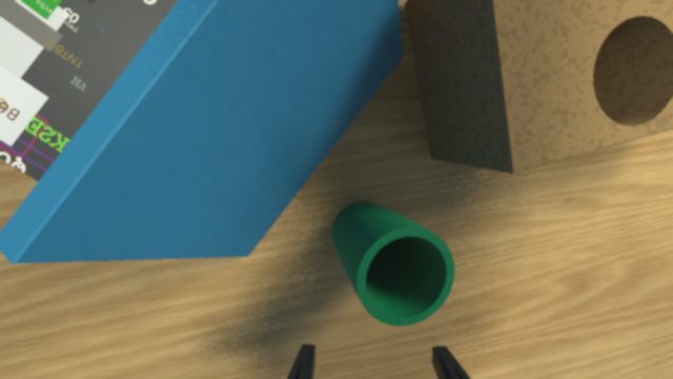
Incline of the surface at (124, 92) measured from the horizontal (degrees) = 31
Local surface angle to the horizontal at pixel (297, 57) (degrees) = 59
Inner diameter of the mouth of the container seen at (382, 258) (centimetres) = 3.2
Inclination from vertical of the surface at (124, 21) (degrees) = 90
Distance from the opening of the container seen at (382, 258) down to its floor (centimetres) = 6.1
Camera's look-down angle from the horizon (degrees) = 75
